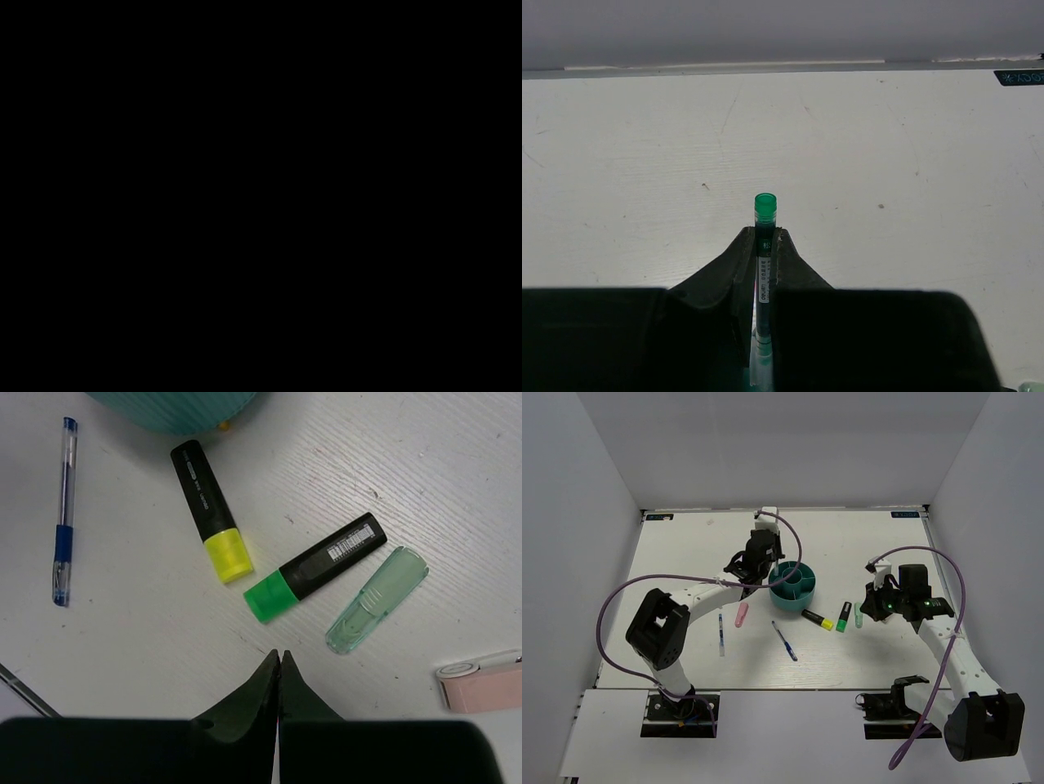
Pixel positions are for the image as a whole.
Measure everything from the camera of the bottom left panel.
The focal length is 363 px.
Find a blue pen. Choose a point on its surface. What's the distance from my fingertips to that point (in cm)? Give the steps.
Where the fingertips would meet: pixel (279, 659), depth ≈ 14.9 cm
Blue pen: pixel (61, 511), depth ≈ 29.3 cm
Forward = object depth - fingertip depth = 29.3 - 14.9 = 14.4 cm
Right of the fingertips ≈ -18.5 cm
Down from the fingertips ≈ -10.4 cm
Distance = √(forward² + right² + down²) = √(14.4² + (-18.5)² + (-10.4)²) = 25.6 cm
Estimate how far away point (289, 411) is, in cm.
25.5
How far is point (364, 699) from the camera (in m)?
0.259
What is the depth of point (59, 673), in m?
0.308
